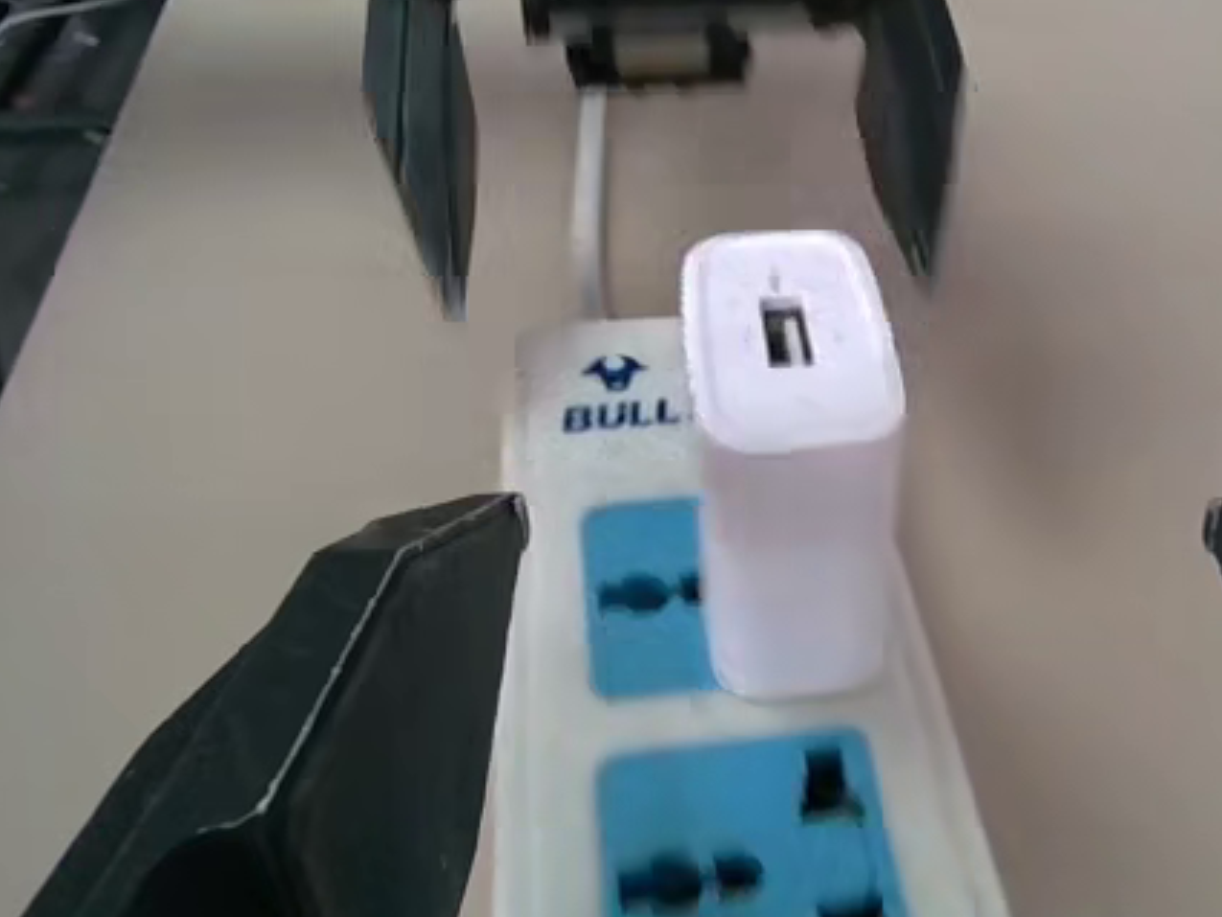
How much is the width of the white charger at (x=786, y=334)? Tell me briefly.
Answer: Close to 1 inch.
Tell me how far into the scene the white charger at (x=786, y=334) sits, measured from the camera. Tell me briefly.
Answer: About 6 inches.
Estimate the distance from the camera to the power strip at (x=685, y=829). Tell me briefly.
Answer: Depth: 6 inches.
